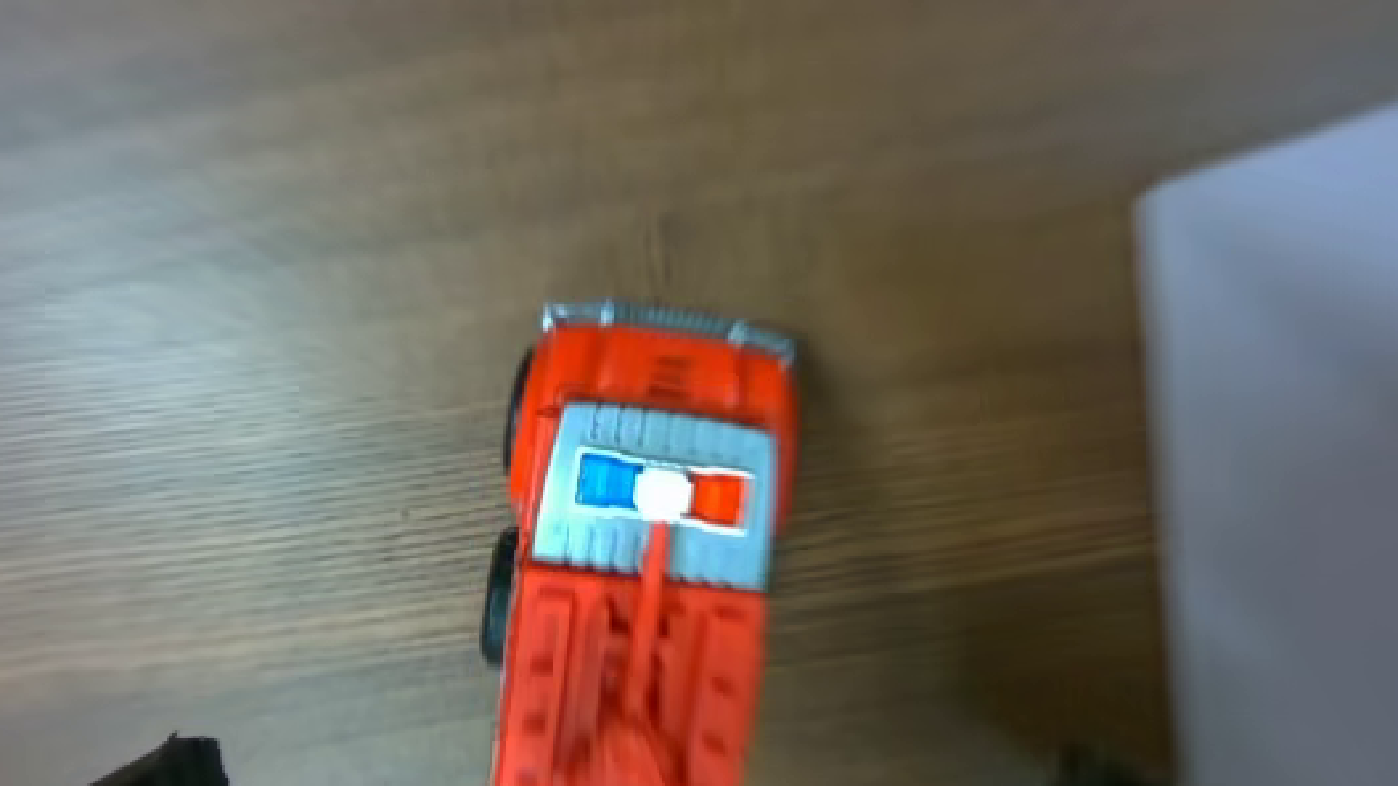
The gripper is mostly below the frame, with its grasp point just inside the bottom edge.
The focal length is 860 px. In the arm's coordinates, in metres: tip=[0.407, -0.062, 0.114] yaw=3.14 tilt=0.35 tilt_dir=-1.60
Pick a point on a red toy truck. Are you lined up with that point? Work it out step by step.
Red toy truck: at (652, 406)
Going straight down, the gripper lands at: (629, 641)
Error right in the image: about 0.004 m
Error up in the image: about 0.040 m
Image right, in the arm's axes = (cos(yaw), sin(yaw)) = (cos(3.14), sin(3.14)) = (-1.000, 0.002)
Image up, in the arm's axes = (-sin(yaw), cos(yaw)) = (-0.002, -1.000)
Move = error right * image right + error up * image up = 0.004 * (-1.000, 0.002) + 0.040 * (-0.002, -1.000) = (-0.004, -0.040) m
Goal = tip + move = (0.407, -0.062) + (-0.004, -0.040) = (0.403, -0.102) m
Length of the move = sqrt((-0.004)^2 + (-0.040)^2) = 0.040 m
Lined up (within 0.02 m)? 0.040 >= 0.02, so no
